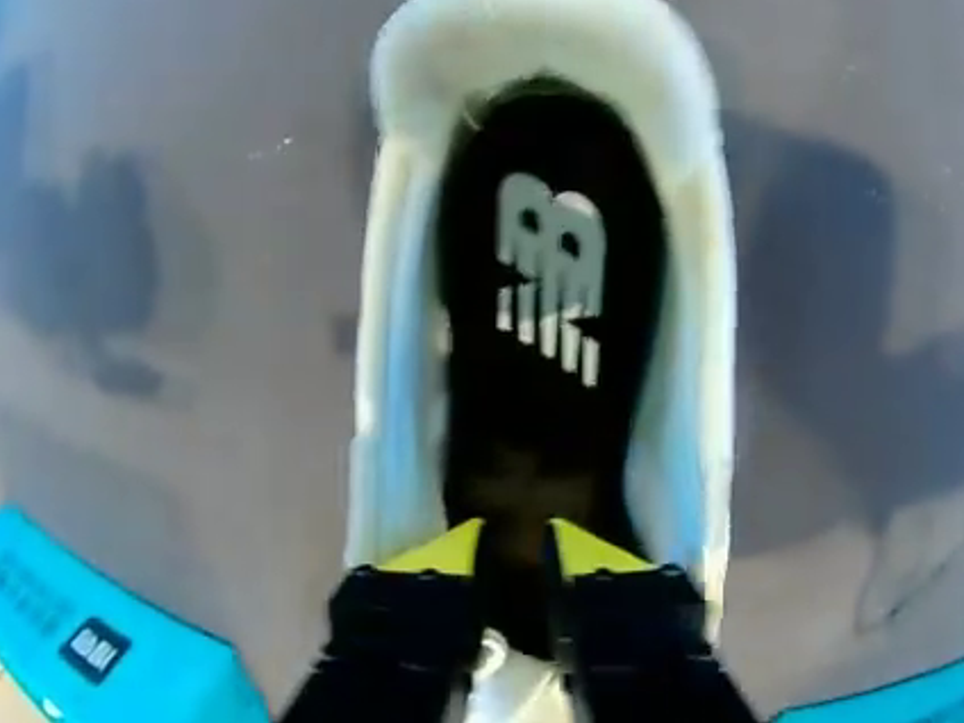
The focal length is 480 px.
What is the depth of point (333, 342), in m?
0.18
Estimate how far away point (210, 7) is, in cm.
14.8
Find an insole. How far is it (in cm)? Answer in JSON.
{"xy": [551, 219], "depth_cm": 12.6}
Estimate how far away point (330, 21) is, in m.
0.15
